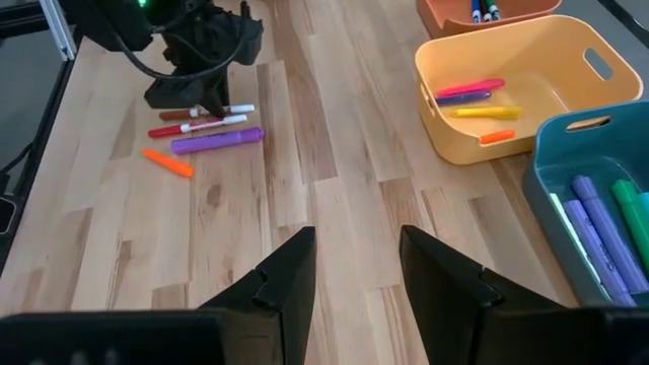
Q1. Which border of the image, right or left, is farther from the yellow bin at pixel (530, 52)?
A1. left

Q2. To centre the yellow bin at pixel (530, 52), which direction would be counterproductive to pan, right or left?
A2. left

